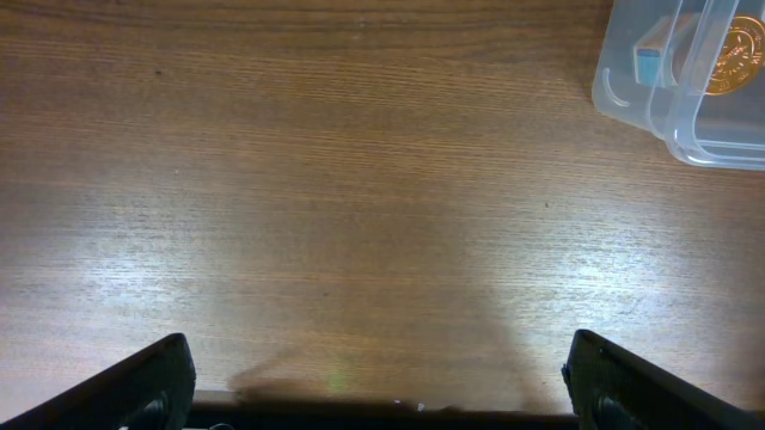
the container located at (612, 98) L/R of the fingertips: right
the container located at (612, 98) along-axis offset from the gripper tips (millimetres): 180
the container located at (612, 98) offset above or below gripper aim (wrist camera) (millimetres; use signs: + is down): -32
